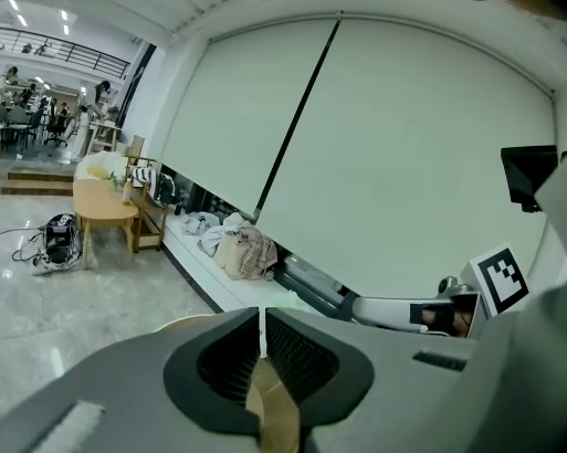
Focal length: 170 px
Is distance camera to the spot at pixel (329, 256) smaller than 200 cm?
yep
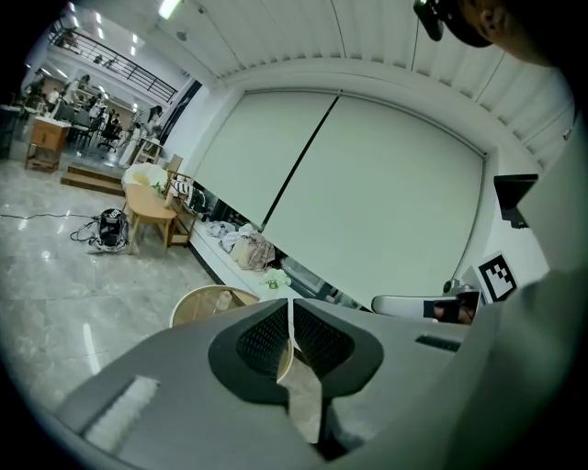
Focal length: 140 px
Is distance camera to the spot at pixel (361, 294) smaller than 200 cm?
yep
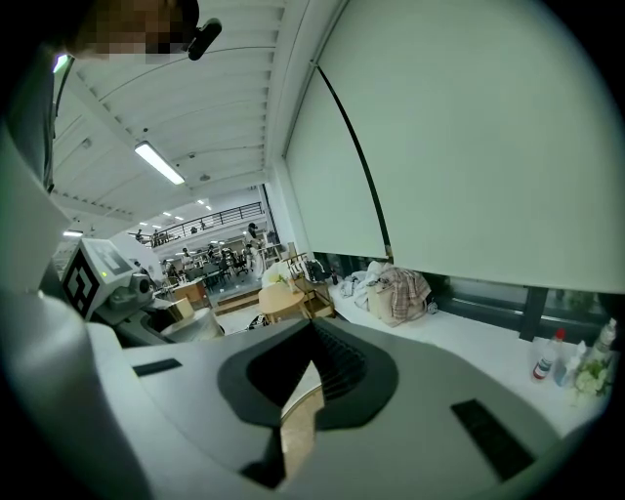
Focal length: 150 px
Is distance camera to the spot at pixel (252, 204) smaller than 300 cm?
nope
